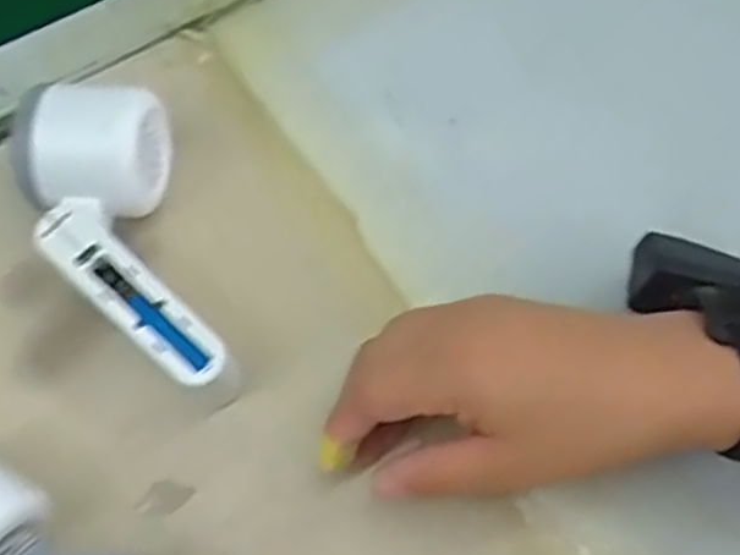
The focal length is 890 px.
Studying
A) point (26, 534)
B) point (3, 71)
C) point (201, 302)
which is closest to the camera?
point (26, 534)

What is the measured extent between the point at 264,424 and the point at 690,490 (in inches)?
6.92

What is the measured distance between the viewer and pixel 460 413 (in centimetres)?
31.7

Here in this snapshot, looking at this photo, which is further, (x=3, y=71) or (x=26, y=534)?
(x=3, y=71)

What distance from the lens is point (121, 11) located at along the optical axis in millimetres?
458

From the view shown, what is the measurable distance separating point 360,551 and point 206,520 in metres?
0.06

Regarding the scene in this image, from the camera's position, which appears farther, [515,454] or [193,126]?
[193,126]

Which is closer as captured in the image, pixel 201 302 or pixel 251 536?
pixel 251 536

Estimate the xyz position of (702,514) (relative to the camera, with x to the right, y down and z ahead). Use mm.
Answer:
(131, 93, 350)

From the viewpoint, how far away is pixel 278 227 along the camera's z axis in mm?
399

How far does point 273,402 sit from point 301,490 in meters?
0.04

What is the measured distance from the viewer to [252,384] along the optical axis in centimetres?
39.0

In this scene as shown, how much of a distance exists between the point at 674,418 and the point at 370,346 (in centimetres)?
11.8

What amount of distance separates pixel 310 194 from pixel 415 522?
15.2 cm

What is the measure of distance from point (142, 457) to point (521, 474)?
0.518 feet

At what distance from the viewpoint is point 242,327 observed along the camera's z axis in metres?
0.40

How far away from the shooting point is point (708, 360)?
0.31m

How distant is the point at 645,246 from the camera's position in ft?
1.26

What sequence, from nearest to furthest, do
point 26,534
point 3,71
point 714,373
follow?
point 714,373, point 26,534, point 3,71

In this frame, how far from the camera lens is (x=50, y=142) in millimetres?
378

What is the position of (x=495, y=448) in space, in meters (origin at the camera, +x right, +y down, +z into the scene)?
(0.045, 0.061, 0.318)

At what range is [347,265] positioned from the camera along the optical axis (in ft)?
1.31

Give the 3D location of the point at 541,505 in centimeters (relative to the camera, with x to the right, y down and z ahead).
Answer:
(6.8, 9.1, 35.5)
